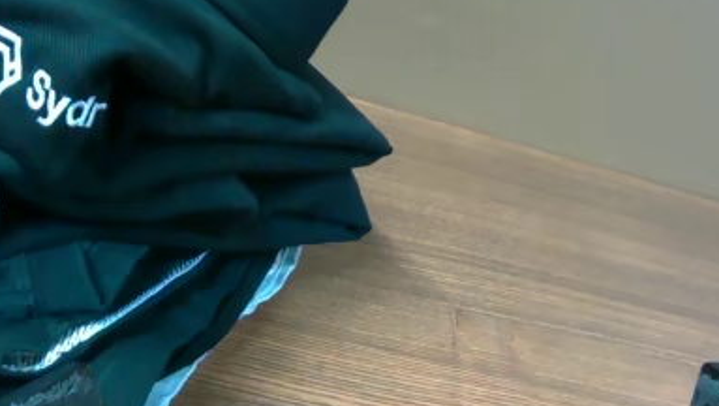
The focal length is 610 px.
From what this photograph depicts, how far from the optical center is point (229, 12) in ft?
0.879

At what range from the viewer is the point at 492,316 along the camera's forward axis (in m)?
0.387

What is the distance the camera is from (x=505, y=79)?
0.587 meters

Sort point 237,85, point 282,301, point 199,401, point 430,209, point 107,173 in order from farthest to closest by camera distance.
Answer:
point 430,209, point 282,301, point 199,401, point 237,85, point 107,173

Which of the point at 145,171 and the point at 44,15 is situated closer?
the point at 44,15

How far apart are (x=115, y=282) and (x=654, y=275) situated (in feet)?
1.346

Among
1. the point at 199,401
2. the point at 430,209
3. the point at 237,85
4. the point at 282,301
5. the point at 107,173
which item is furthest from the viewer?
the point at 430,209

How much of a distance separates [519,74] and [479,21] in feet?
0.219

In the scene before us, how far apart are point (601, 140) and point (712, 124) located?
4.42 inches

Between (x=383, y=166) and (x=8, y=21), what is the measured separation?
344 millimetres

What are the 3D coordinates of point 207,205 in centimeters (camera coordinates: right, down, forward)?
(-5.9, 0.1, 24.5)

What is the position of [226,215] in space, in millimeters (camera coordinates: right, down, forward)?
(-55, 5, 257)

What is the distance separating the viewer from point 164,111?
225mm

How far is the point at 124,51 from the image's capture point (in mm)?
197

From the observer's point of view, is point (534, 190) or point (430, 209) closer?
point (430, 209)

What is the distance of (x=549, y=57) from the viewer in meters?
0.571

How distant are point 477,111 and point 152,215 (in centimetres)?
43.3

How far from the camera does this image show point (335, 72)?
0.598 metres

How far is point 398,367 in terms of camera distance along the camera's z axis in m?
0.333

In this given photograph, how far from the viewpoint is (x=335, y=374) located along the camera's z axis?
0.318m

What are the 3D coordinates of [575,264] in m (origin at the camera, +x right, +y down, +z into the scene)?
(0.167, 0.047, 0.462)

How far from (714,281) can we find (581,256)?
0.128m

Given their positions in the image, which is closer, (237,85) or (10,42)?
(10,42)
